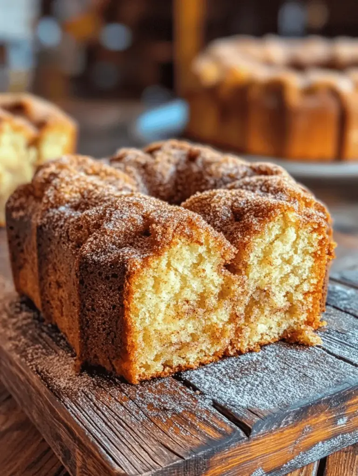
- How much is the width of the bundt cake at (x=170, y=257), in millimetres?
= 138
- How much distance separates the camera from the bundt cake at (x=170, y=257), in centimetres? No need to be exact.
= 52
